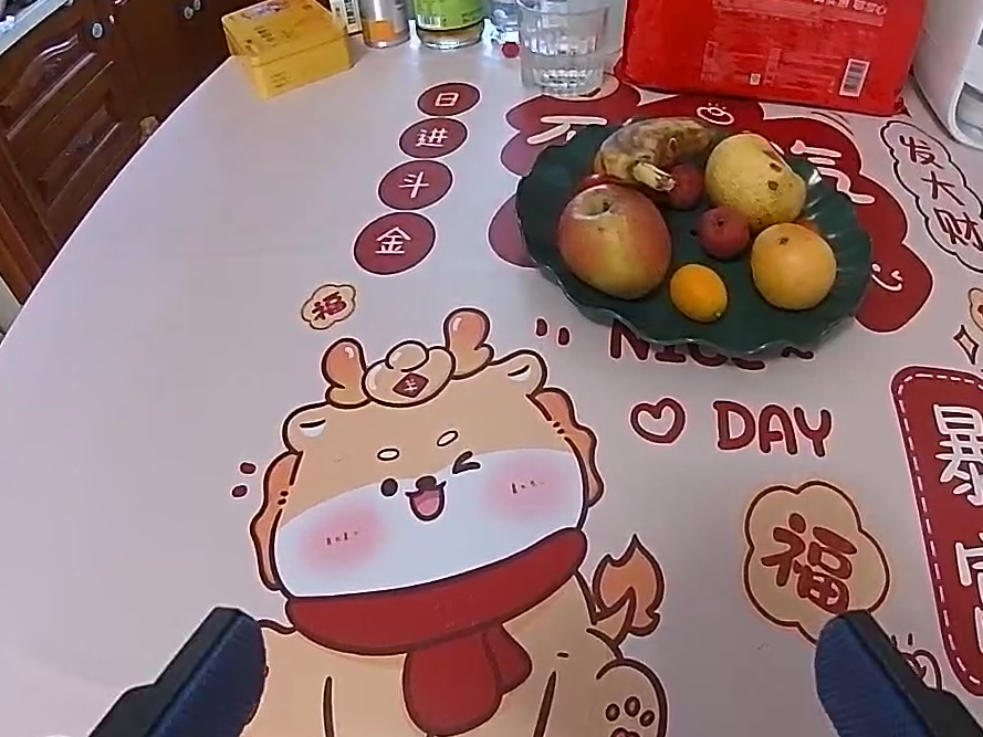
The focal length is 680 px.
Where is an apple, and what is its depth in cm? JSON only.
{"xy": [613, 237], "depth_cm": 36.3}
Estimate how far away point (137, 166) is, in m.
0.527
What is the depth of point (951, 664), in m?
0.281
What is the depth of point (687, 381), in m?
0.379
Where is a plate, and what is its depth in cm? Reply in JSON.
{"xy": [836, 296], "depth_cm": 39.0}
